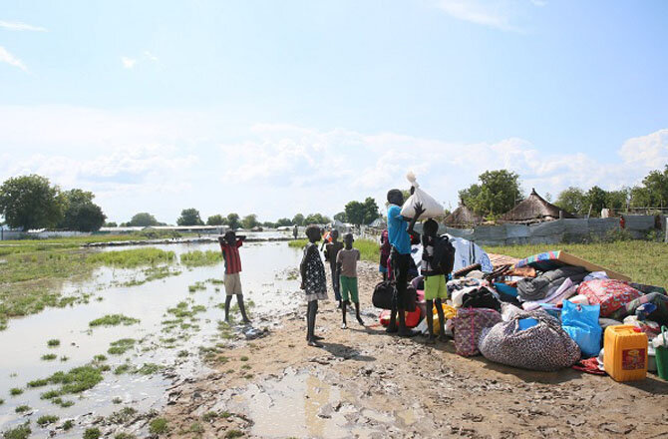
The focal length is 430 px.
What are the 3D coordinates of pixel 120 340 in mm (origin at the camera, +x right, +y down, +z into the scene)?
(-4030, 2282, 8055)

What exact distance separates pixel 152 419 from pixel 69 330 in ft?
19.4

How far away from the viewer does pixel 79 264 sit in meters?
25.2

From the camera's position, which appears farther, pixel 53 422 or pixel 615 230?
pixel 615 230

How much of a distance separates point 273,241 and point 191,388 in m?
50.3

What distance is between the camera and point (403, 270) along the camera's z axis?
6664 mm

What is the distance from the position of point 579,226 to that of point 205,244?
3896 cm

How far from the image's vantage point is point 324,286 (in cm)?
690

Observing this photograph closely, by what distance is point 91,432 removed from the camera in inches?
169

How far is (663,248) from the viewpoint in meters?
17.5

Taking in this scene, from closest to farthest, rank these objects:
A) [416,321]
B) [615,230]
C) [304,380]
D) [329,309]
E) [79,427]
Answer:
[79,427]
[304,380]
[416,321]
[329,309]
[615,230]

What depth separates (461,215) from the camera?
4628 cm

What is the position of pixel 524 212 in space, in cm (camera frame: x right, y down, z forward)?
(1606, -63, 3597)

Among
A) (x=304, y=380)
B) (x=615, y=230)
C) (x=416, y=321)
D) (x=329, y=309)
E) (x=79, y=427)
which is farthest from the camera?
(x=615, y=230)

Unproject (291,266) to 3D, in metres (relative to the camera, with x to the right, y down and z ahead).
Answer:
(-2.28, 2.55, 23.02)

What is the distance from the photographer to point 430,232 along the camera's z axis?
21.4 feet

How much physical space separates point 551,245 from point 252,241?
3911 cm

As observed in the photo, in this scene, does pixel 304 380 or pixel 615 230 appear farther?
pixel 615 230

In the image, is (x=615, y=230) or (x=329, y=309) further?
(x=615, y=230)

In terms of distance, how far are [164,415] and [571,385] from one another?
451 centimetres

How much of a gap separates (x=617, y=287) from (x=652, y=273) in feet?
21.7

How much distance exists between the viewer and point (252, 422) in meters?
4.34

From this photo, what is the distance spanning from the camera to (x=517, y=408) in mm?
4297
